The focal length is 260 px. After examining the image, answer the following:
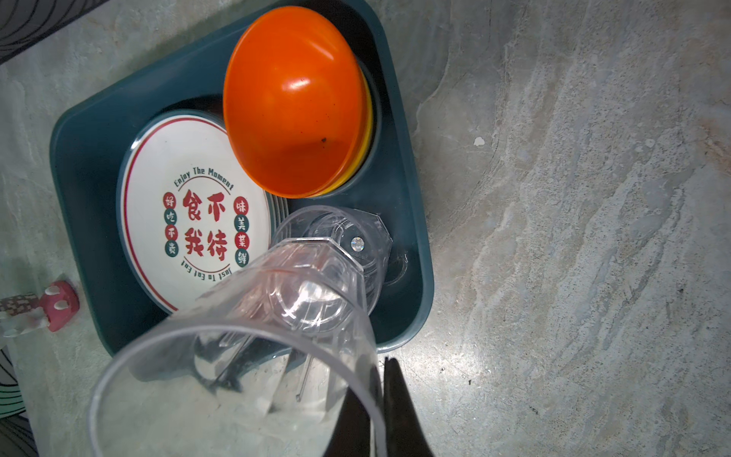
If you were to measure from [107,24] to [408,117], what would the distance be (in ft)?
1.273

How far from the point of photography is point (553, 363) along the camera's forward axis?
0.755ft

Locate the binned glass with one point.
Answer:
[356,237]

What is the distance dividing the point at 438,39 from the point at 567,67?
0.345ft

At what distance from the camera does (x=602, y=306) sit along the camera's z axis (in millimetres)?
216

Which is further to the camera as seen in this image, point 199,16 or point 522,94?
point 199,16

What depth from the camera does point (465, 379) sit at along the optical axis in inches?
9.89

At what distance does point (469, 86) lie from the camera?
22.2cm

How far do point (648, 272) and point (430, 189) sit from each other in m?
0.184

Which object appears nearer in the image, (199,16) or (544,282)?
(544,282)

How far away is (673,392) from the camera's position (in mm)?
210

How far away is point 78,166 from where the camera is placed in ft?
0.871

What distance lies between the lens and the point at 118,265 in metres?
0.286

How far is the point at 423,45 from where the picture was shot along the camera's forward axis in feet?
0.745

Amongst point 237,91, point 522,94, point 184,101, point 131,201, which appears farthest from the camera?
point 131,201

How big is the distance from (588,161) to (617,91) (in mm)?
52

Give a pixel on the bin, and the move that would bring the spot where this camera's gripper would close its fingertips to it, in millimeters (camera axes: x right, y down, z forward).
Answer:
[90, 178], offset (-305, -97, 180)

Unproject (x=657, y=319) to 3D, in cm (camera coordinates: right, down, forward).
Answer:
(22.8, 7.2, 20.7)

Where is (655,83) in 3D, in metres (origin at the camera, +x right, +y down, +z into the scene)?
(0.208, -0.099, 0.191)
